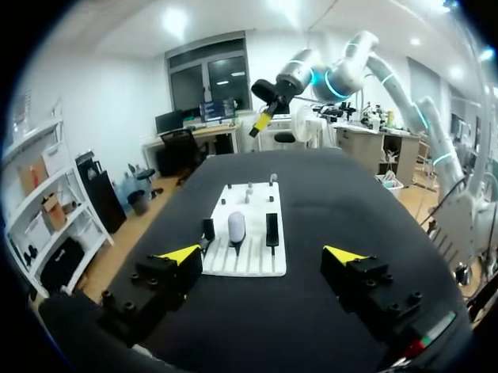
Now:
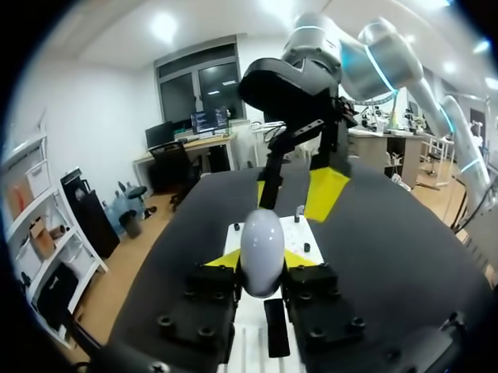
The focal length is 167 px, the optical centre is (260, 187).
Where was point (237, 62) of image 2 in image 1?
[245, 55]
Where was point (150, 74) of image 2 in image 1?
[161, 65]
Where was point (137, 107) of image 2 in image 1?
[148, 95]
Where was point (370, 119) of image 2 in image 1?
[371, 117]
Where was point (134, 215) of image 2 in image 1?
[143, 194]
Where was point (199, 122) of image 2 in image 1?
[207, 111]
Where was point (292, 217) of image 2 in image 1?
[267, 183]
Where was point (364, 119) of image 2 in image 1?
[365, 117]
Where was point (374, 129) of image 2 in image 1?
[371, 126]
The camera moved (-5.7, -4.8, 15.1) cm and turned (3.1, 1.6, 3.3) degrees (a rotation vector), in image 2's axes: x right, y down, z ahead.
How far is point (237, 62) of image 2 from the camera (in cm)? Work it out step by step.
Match in image 1: (245, 55)
Lens distortion: too large to triangulate
Estimated depth ≈ 227.1 cm
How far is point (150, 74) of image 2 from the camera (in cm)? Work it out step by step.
Match in image 1: (161, 65)
Lens distortion: too large to triangulate
Estimated depth ≈ 218.2 cm
